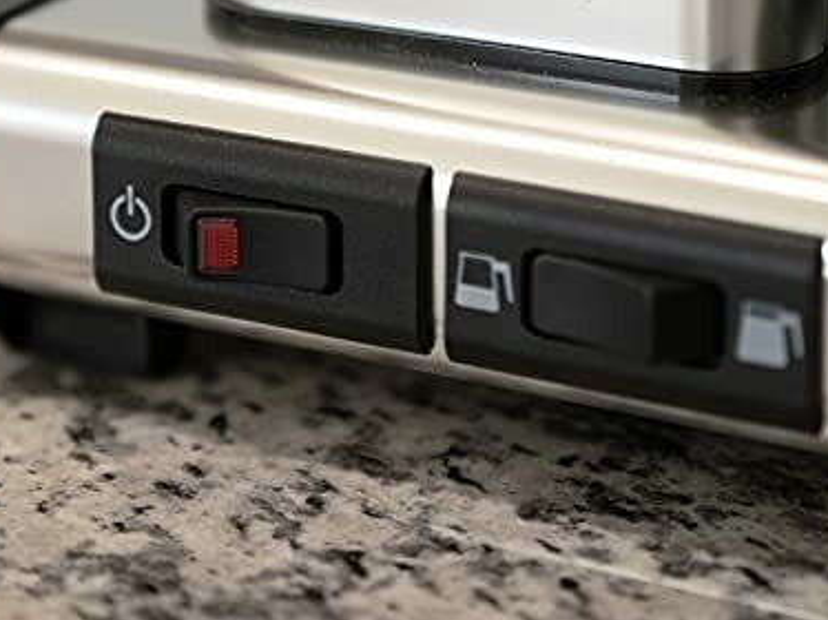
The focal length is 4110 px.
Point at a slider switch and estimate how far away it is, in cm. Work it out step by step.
Location: (625, 311)
Endpoints: (532, 288), (722, 333)
Size in pixels = √((722 - 532)² + (333 - 288)²) = 195 px
Actual size ≈ 2.2 cm
Distance = focal length · actual size / size in pixels = 4110 · 2.2 / 195 = 46.4 cm
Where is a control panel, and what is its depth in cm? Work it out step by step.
Location: (492, 282)
Endpoints: (94, 195), (818, 342)
Size in pixels = √((818 - 94)² + (342 - 195)²) = 739 px
Actual size ≈ 8.6 cm
Distance = focal length · actual size / size in pixels = 4110 · 8.6 / 739 = 47.8 cm
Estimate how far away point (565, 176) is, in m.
0.473
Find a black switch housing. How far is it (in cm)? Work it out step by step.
Location: (636, 300)
Endpoints: (450, 255), (822, 348)
Size in pixels = √((822 - 450)² + (348 - 255)²) = 383 px
Actual size ≈ 4.4 cm
Distance = focal length · actual size / size in pixels = 4110 · 4.4 / 383 = 47.2 cm
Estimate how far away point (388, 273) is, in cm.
48.2
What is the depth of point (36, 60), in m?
0.510
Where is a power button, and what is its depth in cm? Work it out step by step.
Location: (262, 231)
Endpoints: (94, 191), (430, 271)
Size in pixels = √((430 - 94)² + (271 - 191)²) = 345 px
Actual size ≈ 4.1 cm
Distance = focal length · actual size / size in pixels = 4110 · 4.1 / 345 = 48.8 cm
